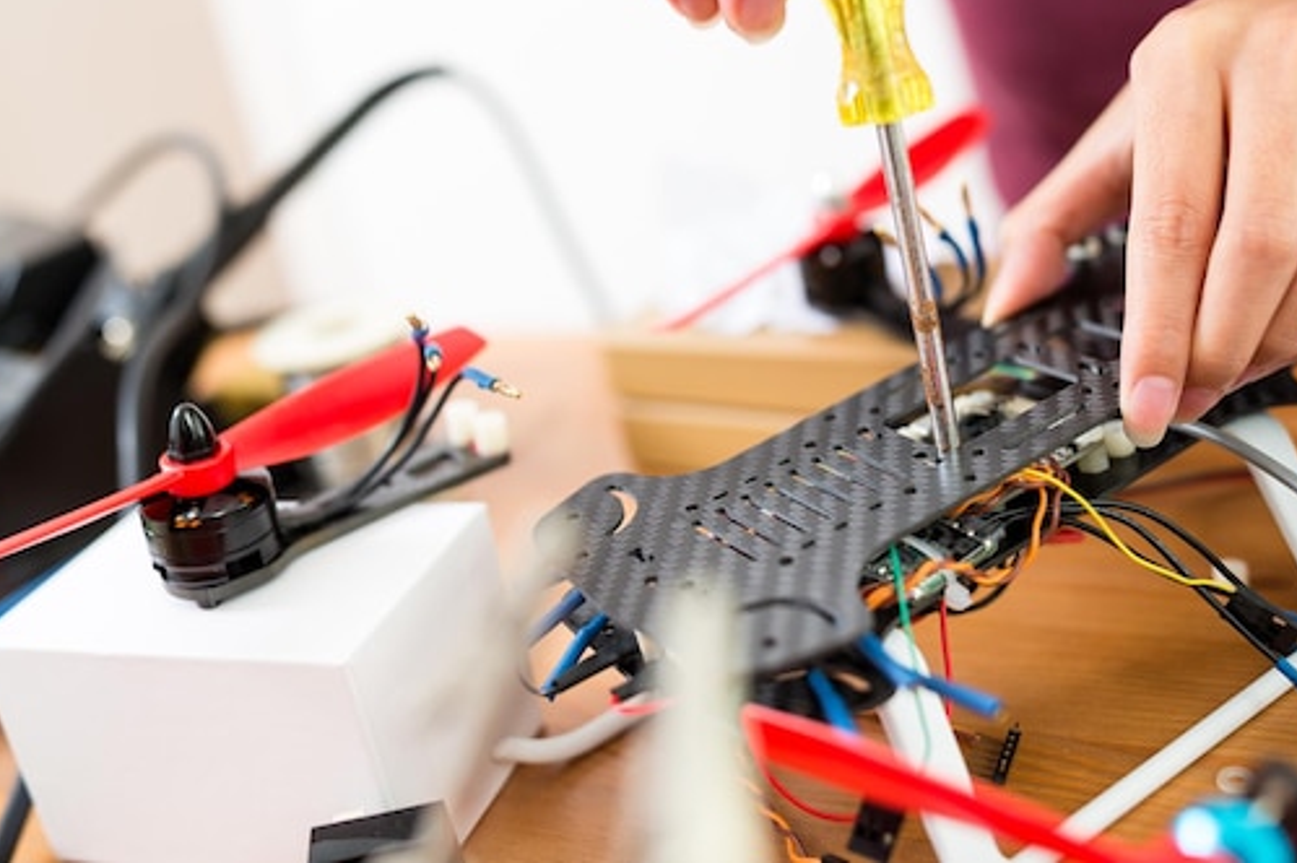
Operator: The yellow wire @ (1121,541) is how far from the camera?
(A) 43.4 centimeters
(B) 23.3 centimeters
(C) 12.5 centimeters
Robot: (A)
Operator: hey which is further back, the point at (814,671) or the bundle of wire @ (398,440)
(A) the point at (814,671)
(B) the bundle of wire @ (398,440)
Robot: (B)
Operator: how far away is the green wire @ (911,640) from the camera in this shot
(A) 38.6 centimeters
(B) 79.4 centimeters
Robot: (A)
